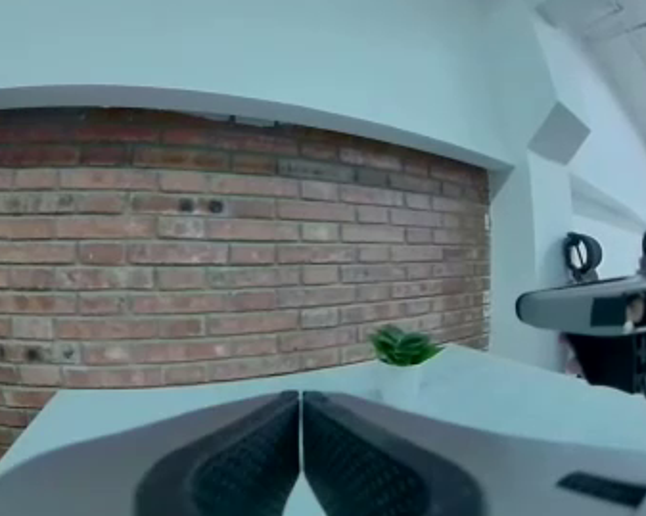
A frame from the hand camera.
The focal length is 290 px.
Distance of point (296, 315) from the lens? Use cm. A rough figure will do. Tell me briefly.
Maybe 75 centimetres.
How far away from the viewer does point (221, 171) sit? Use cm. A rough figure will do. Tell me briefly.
The camera is 67 centimetres from point (221, 171).
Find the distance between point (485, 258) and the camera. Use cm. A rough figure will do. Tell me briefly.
Looks like 109 centimetres.
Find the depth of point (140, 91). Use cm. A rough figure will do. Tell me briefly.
Its depth is about 48 centimetres.
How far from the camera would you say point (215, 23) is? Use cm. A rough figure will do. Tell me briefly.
Estimated at 52 centimetres.
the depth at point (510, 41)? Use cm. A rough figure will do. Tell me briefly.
89 centimetres, roughly.
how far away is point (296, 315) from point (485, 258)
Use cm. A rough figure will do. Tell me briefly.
Roughly 82 centimetres in a straight line.
